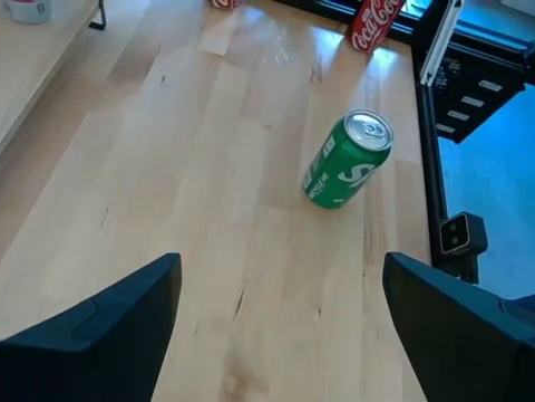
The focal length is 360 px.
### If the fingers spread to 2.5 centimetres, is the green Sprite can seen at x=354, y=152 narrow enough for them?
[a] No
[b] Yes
a

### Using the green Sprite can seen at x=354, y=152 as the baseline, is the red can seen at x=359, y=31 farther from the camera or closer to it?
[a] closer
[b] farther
b

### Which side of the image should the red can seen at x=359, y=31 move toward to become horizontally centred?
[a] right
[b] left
b

